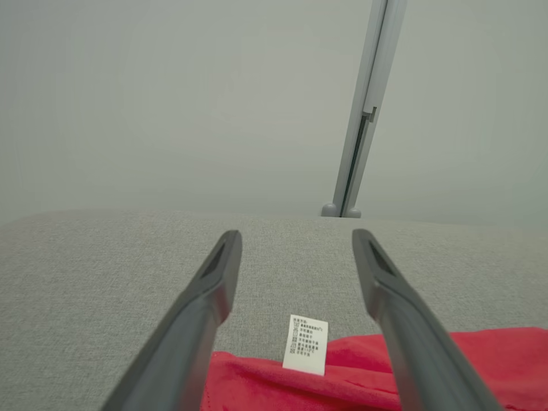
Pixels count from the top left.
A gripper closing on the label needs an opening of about 2.6 cm.
